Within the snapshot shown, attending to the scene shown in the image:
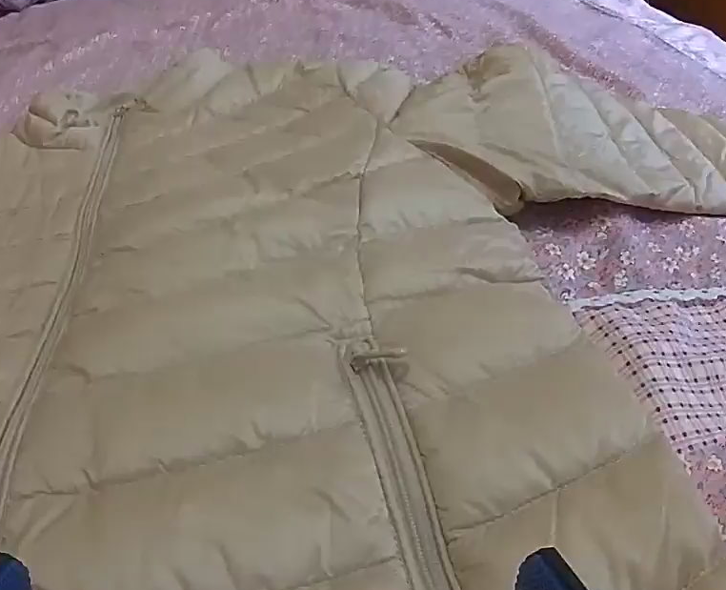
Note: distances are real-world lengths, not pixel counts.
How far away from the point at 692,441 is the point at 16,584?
209 mm

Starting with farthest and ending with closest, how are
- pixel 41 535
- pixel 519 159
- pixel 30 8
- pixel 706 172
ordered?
1. pixel 30 8
2. pixel 706 172
3. pixel 519 159
4. pixel 41 535

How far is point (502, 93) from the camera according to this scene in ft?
1.071

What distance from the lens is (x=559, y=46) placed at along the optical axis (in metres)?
0.606

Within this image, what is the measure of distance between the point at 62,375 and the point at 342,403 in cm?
10.3

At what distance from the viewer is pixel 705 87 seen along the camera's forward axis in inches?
22.51

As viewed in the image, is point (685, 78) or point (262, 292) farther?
point (685, 78)

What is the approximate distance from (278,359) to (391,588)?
0.292ft

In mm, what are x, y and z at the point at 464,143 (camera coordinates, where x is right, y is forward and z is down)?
(54, 299, -80)

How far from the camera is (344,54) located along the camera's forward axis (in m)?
0.559

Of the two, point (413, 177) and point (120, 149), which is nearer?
point (413, 177)

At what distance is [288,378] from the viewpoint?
0.188 metres

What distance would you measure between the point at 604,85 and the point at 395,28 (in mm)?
269

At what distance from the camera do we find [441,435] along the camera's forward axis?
0.171 m

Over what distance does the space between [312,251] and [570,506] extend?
0.474 ft

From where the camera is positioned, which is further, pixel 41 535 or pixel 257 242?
pixel 257 242

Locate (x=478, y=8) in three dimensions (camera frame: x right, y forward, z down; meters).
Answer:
(0.176, 0.764, -0.414)

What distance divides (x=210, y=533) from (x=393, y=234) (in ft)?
0.498

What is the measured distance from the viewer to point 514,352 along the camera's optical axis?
0.197 metres

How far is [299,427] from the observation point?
0.565 feet

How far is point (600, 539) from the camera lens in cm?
13.8

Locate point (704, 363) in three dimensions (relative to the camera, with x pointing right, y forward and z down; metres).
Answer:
(0.146, 0.218, 0.022)

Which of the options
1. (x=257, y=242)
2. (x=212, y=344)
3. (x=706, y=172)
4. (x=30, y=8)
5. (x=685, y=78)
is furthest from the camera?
(x=30, y=8)
